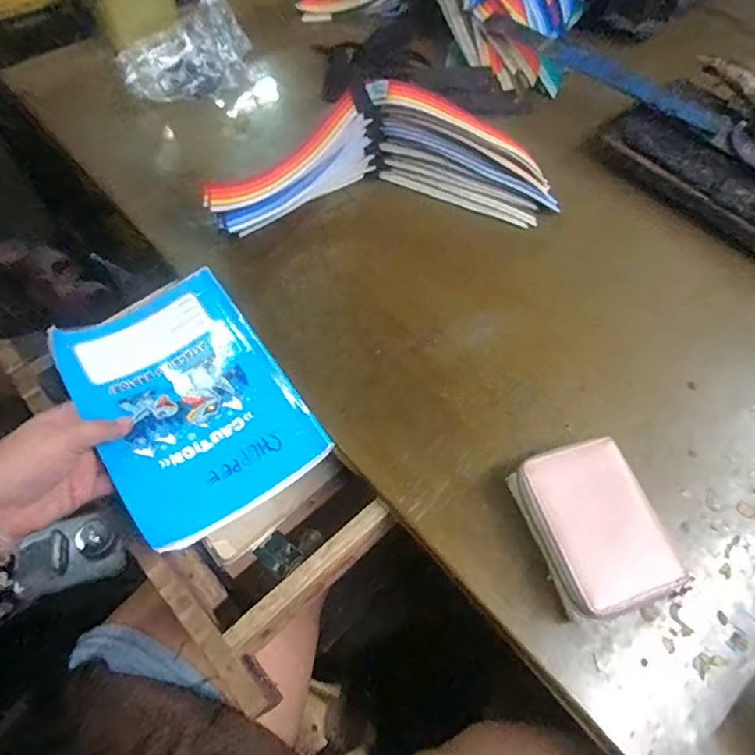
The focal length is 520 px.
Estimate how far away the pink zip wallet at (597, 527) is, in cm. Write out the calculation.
Edge pixels: (555, 449), (636, 609)
True size ≈ 12.7 cm
Size in pixels = √((636 − 555)² + (609 − 449)²) = 179 px
Distance = focal length × true size / size in pixels = 520 × 12.7 / 179 = 36.9 cm
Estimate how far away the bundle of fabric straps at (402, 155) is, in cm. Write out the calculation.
Edge pixels: (202, 191), (548, 180)
True size ≈ 34.8 cm
Size in pixels = √((548 − 202)² + (191 − 180)²) = 346 px
Distance = focal length × true size / size in pixels = 520 × 34.8 / 346 = 52.3 cm
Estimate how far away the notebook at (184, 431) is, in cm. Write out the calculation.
Edge pixels: (132, 305), (249, 510)
True size ≈ 18.9 cm
Size in pixels = √((249 − 132)² + (510 − 305)²) = 236 px
Distance = focal length × true size / size in pixels = 520 × 18.9 / 236 = 41.6 cm
